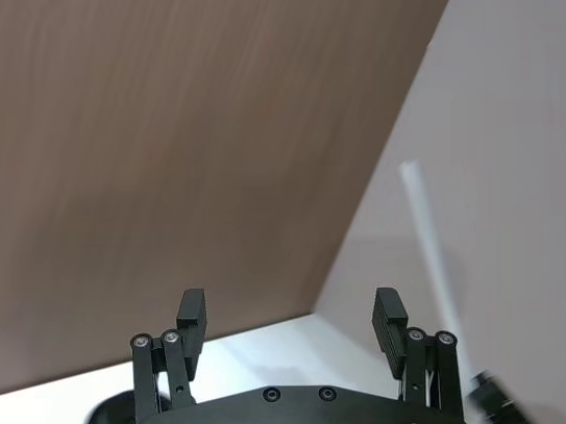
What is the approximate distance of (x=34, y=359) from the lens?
43.0cm

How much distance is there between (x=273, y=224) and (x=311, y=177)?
10.2cm

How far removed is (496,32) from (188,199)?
60.4cm

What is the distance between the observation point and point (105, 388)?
44.3 centimetres

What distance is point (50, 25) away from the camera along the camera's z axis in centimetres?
30.3

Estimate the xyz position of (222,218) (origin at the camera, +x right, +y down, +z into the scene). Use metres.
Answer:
(-0.083, 0.009, 0.564)

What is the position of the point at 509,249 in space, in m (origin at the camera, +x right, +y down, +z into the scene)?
(0.392, 0.065, 0.713)

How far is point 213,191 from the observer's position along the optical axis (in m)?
0.53

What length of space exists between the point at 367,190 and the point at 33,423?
0.68 m

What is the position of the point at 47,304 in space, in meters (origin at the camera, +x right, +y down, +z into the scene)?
(-0.242, 0.095, 0.413)

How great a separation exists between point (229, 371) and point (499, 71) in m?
0.66

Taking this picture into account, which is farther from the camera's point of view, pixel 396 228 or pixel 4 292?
pixel 396 228

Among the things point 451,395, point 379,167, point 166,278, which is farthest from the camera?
point 379,167

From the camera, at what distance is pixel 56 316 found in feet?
1.40

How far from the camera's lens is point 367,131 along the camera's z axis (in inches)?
29.99

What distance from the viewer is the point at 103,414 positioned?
0.30 metres

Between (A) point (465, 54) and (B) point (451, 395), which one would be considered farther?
(A) point (465, 54)

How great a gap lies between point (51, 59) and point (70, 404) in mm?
341

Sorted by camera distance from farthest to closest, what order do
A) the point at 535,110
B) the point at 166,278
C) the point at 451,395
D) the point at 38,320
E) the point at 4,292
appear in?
the point at 535,110, the point at 166,278, the point at 38,320, the point at 4,292, the point at 451,395

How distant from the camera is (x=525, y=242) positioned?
69.7 centimetres

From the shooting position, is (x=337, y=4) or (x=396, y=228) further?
(x=396, y=228)

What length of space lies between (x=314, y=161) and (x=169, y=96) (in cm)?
31.0

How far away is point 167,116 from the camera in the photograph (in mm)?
424
